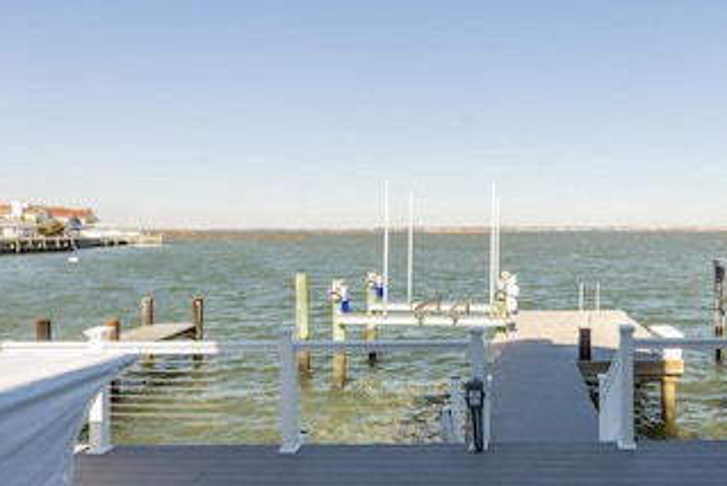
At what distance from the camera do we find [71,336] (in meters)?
21.4

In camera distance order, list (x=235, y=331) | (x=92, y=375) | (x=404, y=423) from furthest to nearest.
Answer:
1. (x=235, y=331)
2. (x=404, y=423)
3. (x=92, y=375)

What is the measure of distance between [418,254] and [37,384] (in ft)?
214

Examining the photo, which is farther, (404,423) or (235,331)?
(235,331)

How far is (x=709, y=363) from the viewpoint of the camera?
49.0 feet

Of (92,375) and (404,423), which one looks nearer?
(92,375)

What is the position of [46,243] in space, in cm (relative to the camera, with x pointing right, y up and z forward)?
(-3469, 3, 8087)

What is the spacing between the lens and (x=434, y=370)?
51.8 ft

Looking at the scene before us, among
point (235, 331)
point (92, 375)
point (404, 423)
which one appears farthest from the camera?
point (235, 331)

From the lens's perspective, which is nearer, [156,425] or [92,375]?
[92,375]

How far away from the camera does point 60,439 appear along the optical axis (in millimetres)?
3861

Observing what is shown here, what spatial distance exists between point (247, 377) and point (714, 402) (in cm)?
1063

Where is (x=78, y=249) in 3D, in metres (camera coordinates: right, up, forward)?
(-34.67, -0.85, 89.16)

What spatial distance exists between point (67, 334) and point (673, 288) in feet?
81.8

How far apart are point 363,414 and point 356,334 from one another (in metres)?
8.34

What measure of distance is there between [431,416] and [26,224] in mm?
83911

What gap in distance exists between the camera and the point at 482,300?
27464 mm

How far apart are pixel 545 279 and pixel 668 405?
82.2ft

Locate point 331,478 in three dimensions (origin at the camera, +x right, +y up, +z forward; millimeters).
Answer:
(-185, -1719, 4742)

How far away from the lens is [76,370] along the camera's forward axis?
383 centimetres

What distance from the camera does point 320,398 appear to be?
1468cm

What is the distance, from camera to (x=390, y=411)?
12937 mm

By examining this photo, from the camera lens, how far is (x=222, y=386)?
15.4 meters
